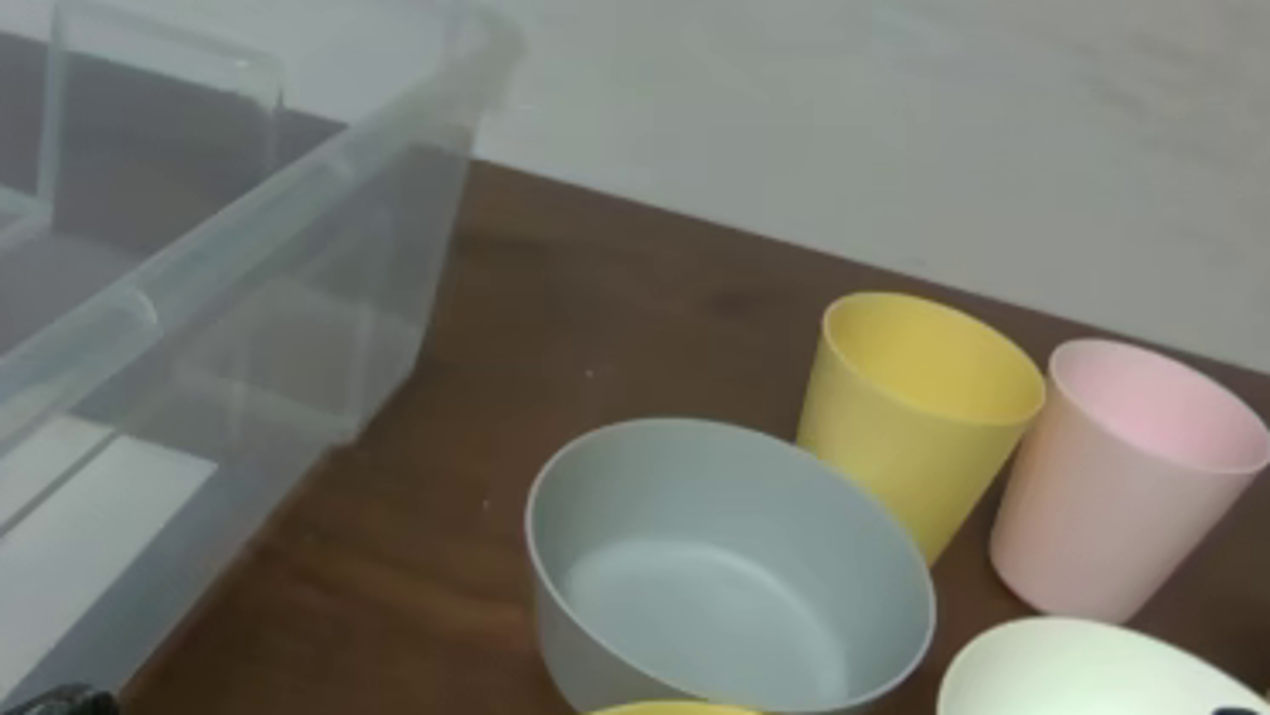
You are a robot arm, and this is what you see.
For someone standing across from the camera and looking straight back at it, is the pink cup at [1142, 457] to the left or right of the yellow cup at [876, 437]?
Left.
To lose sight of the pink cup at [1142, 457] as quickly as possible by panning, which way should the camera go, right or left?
Left.
